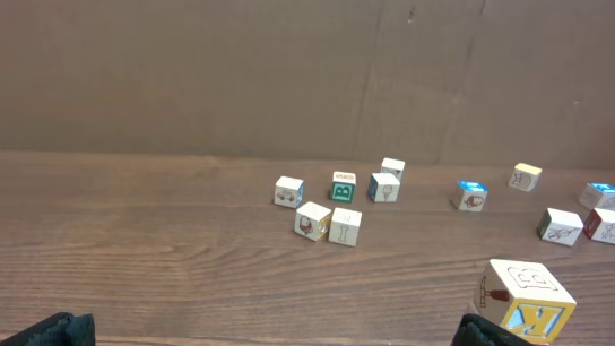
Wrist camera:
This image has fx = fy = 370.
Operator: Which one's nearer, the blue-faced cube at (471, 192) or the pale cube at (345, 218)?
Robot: pale cube
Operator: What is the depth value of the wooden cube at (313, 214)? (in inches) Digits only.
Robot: 16.2
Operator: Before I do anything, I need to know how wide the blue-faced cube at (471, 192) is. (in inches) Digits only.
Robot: 1.5
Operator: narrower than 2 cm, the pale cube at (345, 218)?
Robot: No
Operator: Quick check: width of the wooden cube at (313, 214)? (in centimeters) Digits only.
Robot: 4.0
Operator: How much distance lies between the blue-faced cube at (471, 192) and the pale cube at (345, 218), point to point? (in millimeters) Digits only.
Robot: 195
